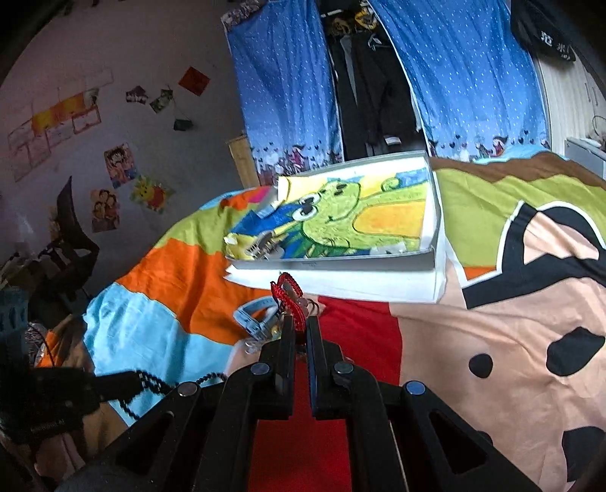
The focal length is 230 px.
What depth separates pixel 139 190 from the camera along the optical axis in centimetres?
165.4

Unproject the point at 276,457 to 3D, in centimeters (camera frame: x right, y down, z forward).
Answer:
(-2.0, 16.9, 14.9)

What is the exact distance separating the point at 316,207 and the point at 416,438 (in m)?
0.424

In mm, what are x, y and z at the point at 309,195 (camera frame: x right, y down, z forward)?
(22, -146, 485)

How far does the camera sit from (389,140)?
3.298 feet

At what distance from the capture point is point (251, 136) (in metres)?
1.248

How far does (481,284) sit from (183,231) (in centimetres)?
69.4

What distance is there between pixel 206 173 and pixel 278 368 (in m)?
2.521

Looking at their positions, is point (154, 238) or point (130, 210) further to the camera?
point (154, 238)

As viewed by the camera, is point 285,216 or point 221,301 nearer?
point 221,301

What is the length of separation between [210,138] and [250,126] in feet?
4.077

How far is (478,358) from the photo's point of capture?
0.158 meters

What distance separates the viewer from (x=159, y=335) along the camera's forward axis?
309 millimetres

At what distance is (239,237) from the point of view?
1.467ft

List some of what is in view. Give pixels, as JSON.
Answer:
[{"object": "red braided cord bracelet", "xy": [288, 293]}]

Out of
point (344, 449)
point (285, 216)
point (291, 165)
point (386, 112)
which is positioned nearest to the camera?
point (344, 449)

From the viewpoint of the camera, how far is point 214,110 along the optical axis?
2.069m

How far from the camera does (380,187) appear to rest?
1.262 feet
